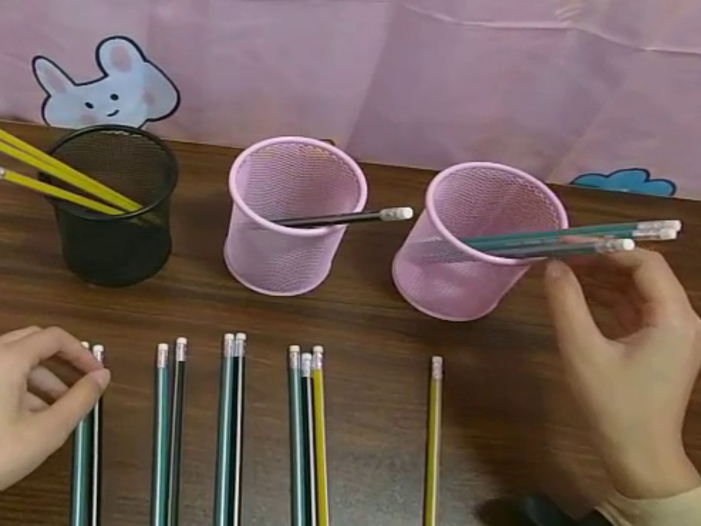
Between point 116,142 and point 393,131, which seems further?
point 393,131

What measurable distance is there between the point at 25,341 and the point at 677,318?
0.329 meters

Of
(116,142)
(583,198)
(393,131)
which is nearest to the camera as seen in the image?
(116,142)

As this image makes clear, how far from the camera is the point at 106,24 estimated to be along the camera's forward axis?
0.465 metres

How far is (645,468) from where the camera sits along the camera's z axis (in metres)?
0.375

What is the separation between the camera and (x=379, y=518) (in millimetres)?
433

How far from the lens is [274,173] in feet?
1.510

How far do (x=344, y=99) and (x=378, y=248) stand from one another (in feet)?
0.437

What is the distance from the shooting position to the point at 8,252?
476mm

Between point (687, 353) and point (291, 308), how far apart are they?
0.241m

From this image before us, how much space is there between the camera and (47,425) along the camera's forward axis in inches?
12.46

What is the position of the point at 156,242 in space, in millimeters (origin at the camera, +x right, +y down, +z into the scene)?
(-143, -17, 491)

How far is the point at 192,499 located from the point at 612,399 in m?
0.238

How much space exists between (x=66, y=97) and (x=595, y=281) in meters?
0.413

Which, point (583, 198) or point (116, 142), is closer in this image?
point (116, 142)

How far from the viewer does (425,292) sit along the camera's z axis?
52.8 cm

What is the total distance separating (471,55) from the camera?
49.8cm

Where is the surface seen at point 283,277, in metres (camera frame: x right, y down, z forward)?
(-0.048, 0.011, 0.489)

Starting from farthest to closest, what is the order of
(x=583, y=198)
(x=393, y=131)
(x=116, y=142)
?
(x=583, y=198)
(x=393, y=131)
(x=116, y=142)

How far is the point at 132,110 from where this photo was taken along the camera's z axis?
546mm

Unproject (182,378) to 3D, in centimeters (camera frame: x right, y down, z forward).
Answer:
(-11.1, 8.6, 44.7)

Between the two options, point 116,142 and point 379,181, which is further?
point 379,181

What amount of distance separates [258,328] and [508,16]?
288 millimetres
